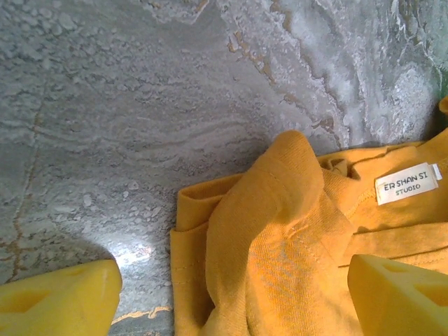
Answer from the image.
Prompt: By how much does the camera's distance to the white neck tag at (408, 183) exceed its distance to the spot at (248, 113)? (Unit: cm) Digits only.
Response: 6.3

Prompt: What's the depth to the spot at (187, 102)? (Unit: cm) Digits only.
Response: 8.9

Prompt: Please tell me the depth of the spot at (23, 207) as seen from the camera. (Unit: cm) Digits only.
Response: 7.2

